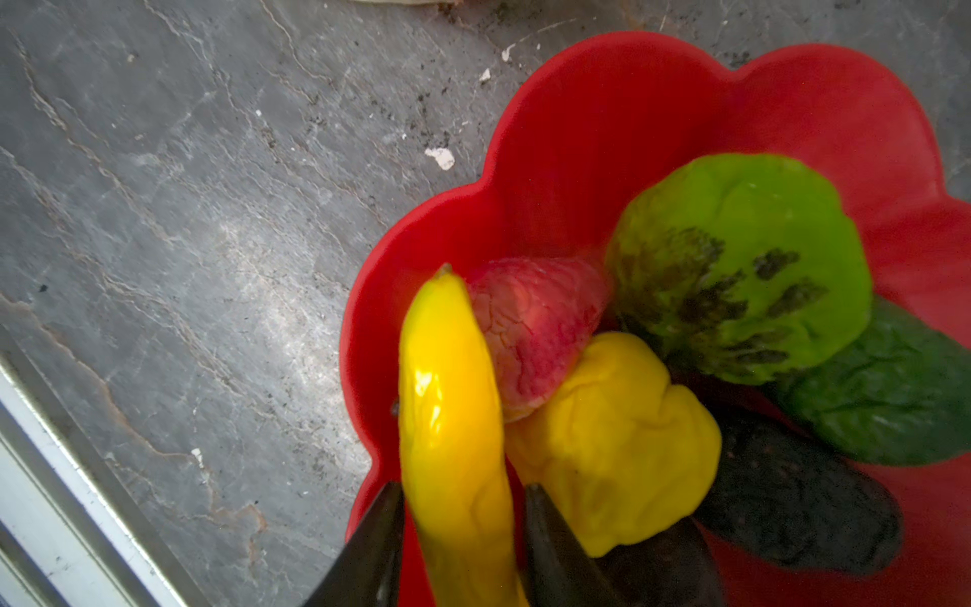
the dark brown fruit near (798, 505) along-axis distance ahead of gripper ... 6 millimetres
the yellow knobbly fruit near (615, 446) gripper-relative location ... 43 millimetres to the right, 11 millimetres up, 6 millimetres forward
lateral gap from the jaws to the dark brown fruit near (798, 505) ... 107 millimetres to the right
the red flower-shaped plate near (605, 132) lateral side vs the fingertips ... right
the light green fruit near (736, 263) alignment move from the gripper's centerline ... 71 millimetres to the right, 57 millimetres up
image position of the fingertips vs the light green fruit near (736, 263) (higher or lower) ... lower
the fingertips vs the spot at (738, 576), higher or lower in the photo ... higher
